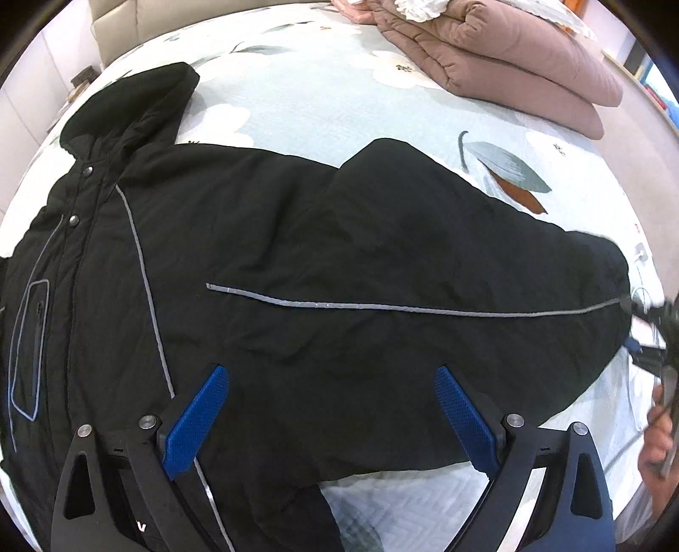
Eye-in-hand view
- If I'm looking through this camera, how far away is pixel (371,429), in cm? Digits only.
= 12.7
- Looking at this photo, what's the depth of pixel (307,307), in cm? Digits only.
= 15.7
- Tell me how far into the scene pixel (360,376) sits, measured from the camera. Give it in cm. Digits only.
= 14.2
